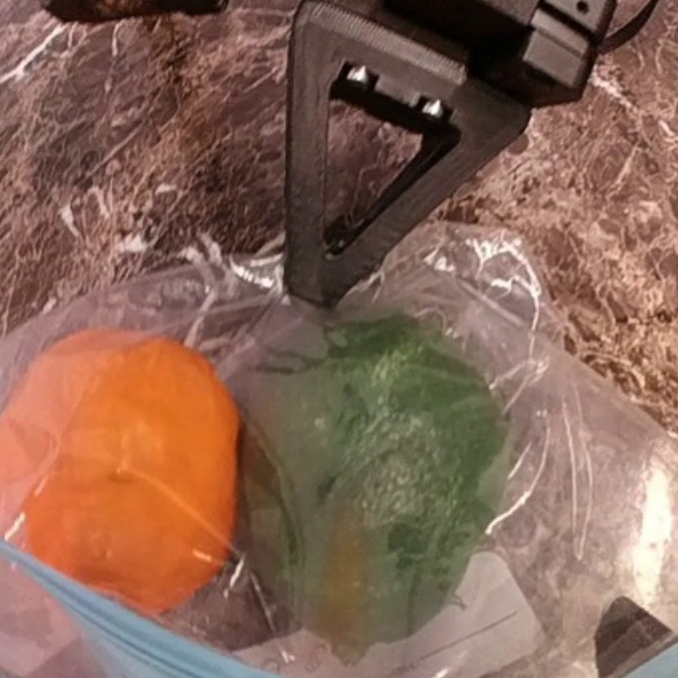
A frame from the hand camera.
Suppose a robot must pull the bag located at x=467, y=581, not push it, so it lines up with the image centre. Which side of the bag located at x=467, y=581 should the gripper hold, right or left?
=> Left.
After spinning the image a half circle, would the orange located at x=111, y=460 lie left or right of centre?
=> Right.
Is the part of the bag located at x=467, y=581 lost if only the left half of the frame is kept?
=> Yes.
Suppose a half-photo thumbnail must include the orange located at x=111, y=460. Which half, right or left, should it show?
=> Left.
